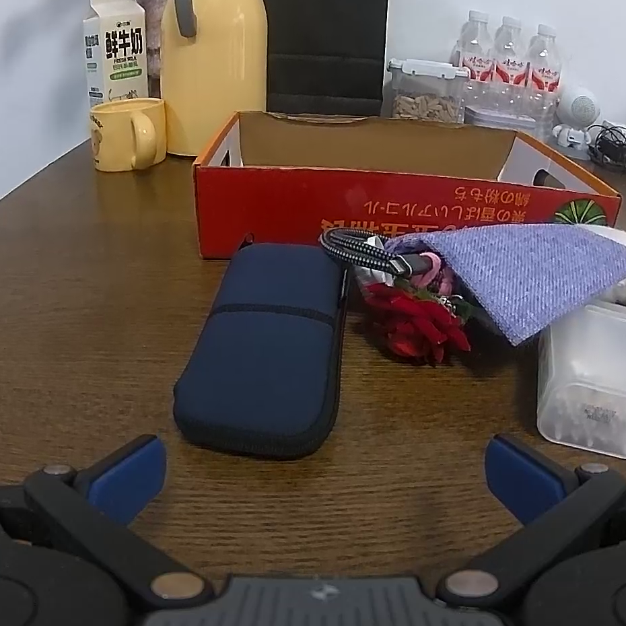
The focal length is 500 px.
Roughly how far is the cardboard box @ (275, 176) from the purple cloth @ (530, 274) in the actual scene, in mm?
Approximately 177 millimeters
Would the navy pouch go between two walls 100 millimeters apart?
Yes
Which one's further back, the navy pouch or the cardboard box @ (275, 176)?
The cardboard box
Which has the larger distance to the camera, the purple cloth @ (530, 274) or the yellow jug?
The yellow jug
